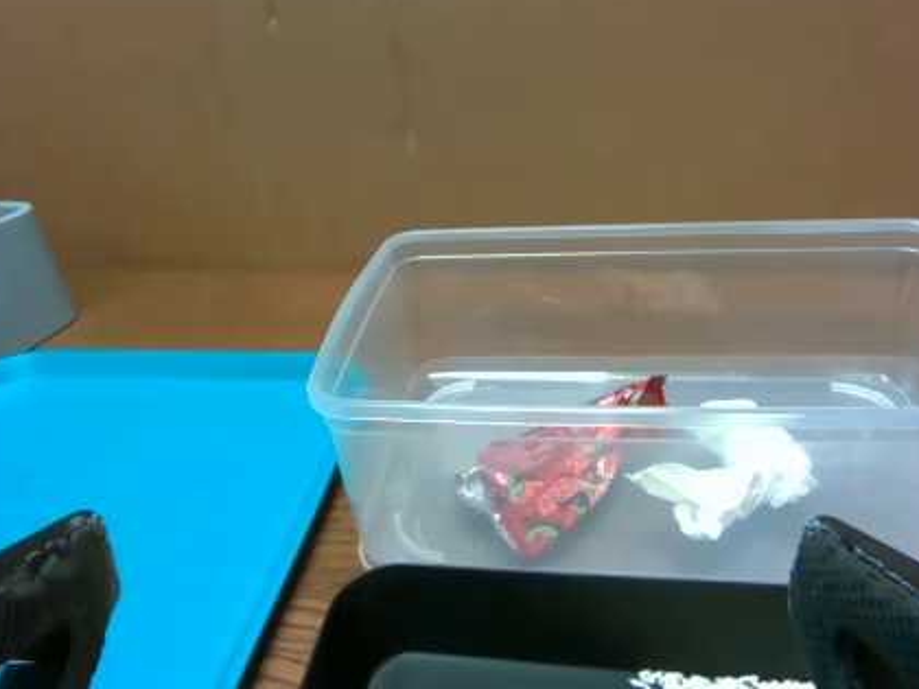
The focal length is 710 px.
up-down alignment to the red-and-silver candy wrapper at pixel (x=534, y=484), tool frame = down 0.115 m
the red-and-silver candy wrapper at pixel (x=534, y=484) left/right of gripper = right
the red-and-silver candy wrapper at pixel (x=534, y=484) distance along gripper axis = 0.153 m
